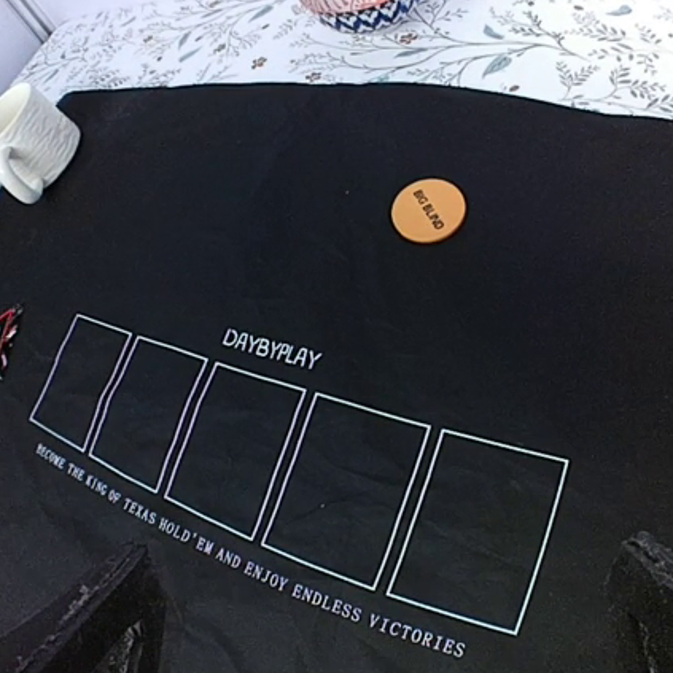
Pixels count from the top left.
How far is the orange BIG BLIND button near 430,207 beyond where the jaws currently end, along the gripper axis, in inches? 11.0 inches from the fingertips.
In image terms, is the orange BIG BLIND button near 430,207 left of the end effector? no
